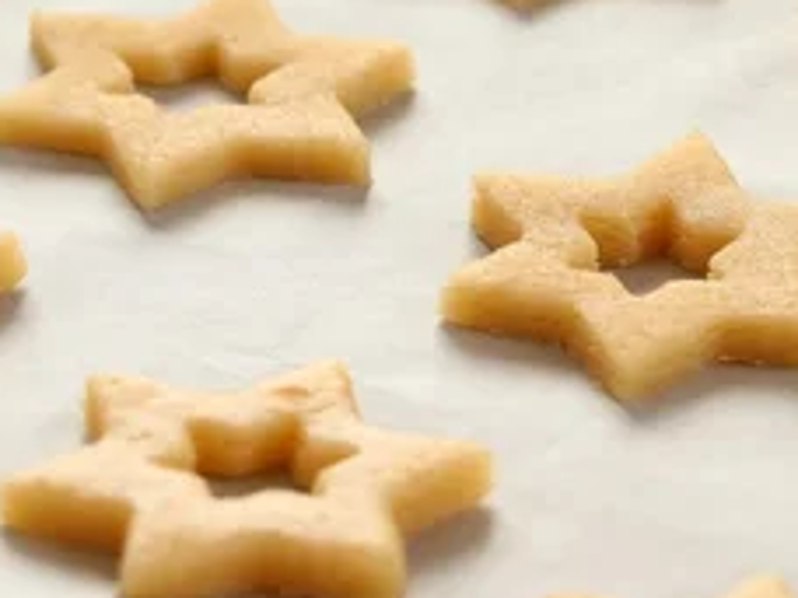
- camera-to-six-pointed star cookie at (260, 526) distance: 0.543 m
- the six-pointed star cookie at (260, 526) maximum length: 0.052 m
